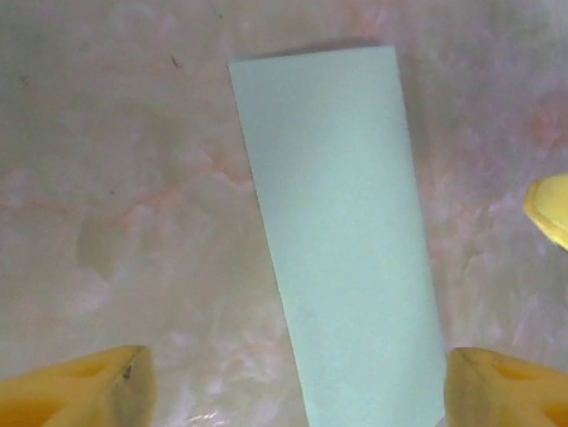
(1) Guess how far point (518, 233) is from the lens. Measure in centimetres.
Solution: 34.9 cm
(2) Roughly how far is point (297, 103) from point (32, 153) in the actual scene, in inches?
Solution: 4.4 in
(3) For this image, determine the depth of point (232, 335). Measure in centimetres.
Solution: 19.5 cm
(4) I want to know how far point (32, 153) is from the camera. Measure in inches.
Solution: 6.0 in
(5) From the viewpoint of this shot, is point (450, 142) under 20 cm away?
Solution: no
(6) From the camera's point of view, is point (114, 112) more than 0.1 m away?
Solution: yes
